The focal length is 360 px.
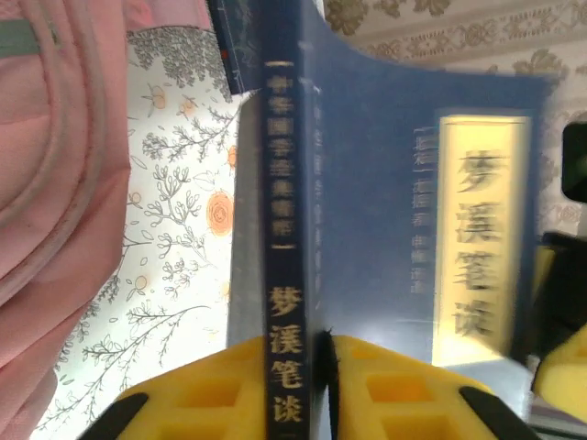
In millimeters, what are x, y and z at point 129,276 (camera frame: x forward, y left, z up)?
(223, 105, -35)

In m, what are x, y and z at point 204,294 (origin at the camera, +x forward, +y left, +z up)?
(0.288, 0.075, -0.060)

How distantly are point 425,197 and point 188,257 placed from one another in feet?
0.646

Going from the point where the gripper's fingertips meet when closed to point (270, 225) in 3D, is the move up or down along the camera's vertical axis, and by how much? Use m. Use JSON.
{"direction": "up", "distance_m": 0.033}

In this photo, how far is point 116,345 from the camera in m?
0.214

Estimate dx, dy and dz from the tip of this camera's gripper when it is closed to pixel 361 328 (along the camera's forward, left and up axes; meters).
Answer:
(0.028, -0.020, -0.003)

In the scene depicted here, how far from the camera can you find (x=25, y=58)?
10.7 centimetres

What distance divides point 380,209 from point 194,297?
0.662 ft

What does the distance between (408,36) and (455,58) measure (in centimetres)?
7.9

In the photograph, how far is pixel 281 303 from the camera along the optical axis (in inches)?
2.38

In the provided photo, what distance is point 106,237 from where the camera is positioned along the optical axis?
15.2 cm

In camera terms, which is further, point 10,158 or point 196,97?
point 196,97

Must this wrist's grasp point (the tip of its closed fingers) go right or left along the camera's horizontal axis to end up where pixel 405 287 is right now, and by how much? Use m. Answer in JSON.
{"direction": "right", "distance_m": 0.037}

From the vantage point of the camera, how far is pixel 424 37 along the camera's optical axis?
1.784 ft

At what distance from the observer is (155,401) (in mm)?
61

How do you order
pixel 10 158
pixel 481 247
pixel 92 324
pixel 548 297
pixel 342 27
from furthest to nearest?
pixel 342 27, pixel 92 324, pixel 548 297, pixel 481 247, pixel 10 158

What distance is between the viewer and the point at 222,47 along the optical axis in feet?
1.002

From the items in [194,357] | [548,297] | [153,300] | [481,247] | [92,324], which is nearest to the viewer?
[481,247]

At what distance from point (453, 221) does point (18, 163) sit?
0.476ft

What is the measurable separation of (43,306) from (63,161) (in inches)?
2.05

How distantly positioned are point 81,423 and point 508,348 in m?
0.218

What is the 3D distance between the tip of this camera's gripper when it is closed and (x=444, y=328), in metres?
0.068

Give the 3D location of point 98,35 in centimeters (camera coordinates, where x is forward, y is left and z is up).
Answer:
(14.9, 8.4, 7.8)

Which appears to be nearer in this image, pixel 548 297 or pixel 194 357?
pixel 548 297

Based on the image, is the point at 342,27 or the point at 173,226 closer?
the point at 173,226

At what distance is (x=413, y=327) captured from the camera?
0.129m

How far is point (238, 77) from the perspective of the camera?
1.050ft
